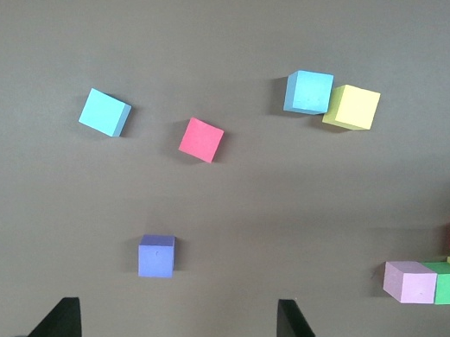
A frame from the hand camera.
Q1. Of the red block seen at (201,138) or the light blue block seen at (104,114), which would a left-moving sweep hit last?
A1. the light blue block

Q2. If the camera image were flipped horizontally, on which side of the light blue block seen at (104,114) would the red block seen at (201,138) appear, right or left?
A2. left

